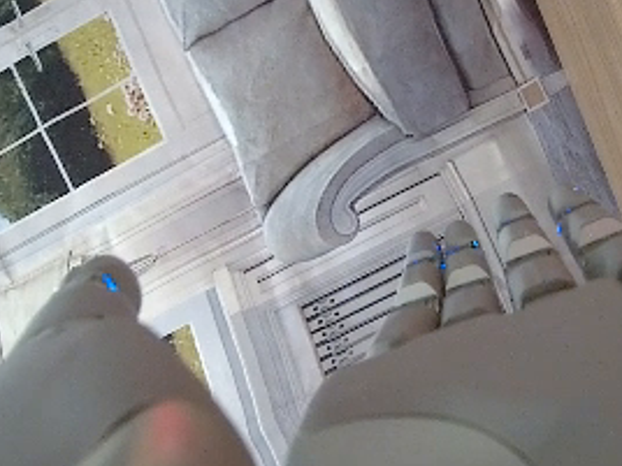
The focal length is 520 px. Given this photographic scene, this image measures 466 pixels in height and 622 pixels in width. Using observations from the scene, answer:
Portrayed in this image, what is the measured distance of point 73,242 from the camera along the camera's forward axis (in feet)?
2.27

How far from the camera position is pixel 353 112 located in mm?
585

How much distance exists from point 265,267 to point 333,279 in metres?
0.08

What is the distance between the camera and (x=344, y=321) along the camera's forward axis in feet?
1.88

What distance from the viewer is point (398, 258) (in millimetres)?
561

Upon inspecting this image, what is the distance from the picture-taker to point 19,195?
27.61 inches

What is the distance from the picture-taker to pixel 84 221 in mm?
685

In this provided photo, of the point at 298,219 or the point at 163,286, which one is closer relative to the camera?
the point at 298,219

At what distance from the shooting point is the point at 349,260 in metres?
0.58

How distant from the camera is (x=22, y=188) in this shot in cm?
69.9

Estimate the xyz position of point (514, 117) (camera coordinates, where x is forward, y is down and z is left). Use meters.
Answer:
(0.536, -0.118, -0.225)

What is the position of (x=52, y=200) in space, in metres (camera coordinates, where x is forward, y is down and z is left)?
(0.692, -0.041, 0.314)

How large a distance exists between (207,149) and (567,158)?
41.5 centimetres

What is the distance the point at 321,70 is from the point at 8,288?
470mm

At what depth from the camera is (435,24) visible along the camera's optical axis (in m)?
0.56

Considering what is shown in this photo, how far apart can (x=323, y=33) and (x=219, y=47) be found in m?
0.12

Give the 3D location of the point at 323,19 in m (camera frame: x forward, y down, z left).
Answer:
(0.583, -0.228, -0.017)

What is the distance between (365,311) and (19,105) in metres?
0.48

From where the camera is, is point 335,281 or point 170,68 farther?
point 170,68

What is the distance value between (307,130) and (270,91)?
0.06 metres
